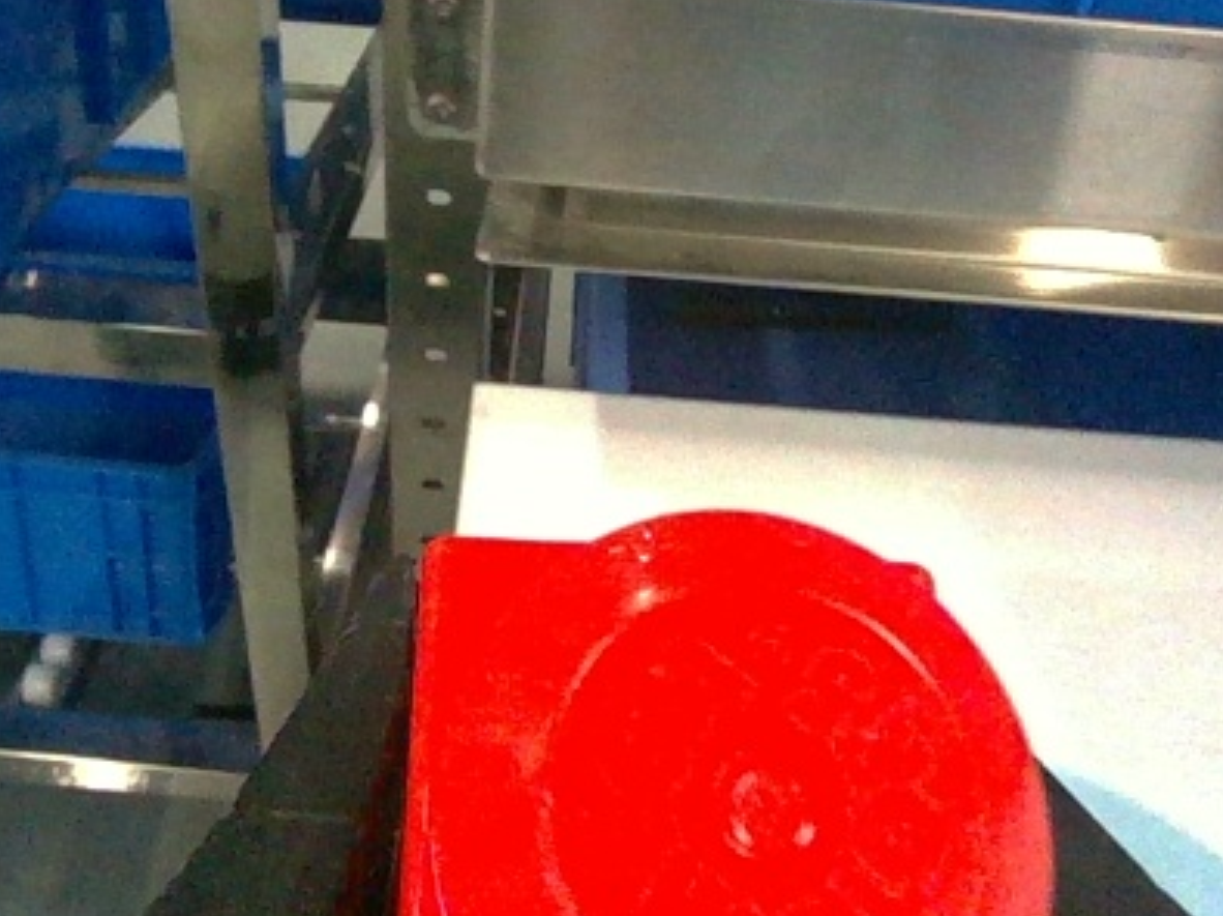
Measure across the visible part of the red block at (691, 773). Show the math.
True span ≈ 3.2 cm
Edge pixels: (408, 773), (1038, 773)
Span in pixels = 1038 - 408 = 630 px
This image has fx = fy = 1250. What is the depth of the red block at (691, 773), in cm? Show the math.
Depth = focal length · true span / span in pixels = 1250 · 3.2 / 630 = 6.3 cm
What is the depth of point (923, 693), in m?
0.063
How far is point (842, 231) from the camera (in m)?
0.413
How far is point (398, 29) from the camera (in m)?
0.532
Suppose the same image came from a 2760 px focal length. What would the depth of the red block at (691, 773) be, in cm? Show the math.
Depth = focal length · true span / span in pixels = 2760 · 3.2 / 630 = 14.0 cm
